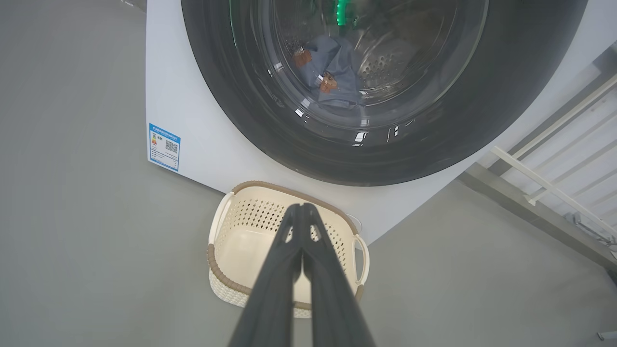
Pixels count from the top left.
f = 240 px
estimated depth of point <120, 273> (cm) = 38.5
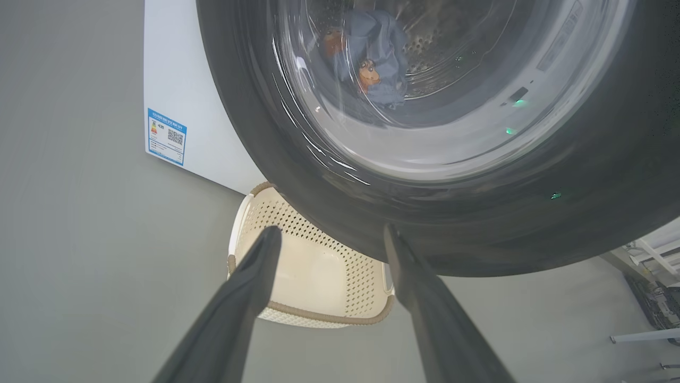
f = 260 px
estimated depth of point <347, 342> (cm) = 48.6
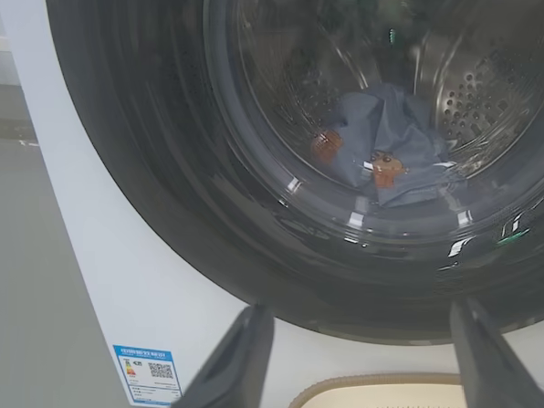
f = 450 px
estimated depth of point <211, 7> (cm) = 34.3
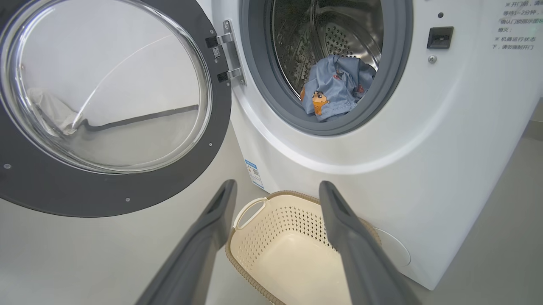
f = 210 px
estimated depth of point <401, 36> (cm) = 23.6
